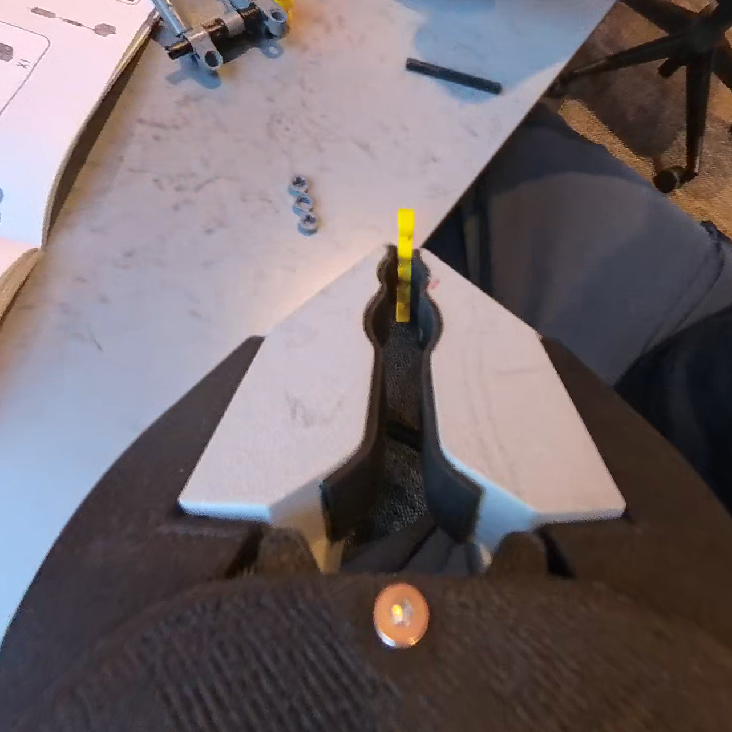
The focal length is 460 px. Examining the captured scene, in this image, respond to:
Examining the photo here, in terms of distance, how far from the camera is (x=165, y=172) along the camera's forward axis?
0.164 metres

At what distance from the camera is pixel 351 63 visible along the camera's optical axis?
0.188m

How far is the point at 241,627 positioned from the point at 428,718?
0.021 m

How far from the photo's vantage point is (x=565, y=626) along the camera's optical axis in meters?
0.052

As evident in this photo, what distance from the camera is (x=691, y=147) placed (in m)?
1.020

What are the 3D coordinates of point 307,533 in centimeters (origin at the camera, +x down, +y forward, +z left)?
(2.4, 7.4, 0.8)

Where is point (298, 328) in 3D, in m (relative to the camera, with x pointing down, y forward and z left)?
(-0.009, 0.099, 0.014)

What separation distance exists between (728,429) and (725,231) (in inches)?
49.01

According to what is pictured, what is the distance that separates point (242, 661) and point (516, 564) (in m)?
0.032

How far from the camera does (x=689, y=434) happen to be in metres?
0.232

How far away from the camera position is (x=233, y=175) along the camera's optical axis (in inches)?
6.65

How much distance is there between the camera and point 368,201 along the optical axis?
0.584 ft

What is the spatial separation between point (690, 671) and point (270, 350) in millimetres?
77

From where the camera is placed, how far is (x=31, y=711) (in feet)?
0.180

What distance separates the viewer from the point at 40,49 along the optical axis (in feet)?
0.496

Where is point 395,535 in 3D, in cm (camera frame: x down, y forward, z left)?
(9.5, 28.6, -1.9)
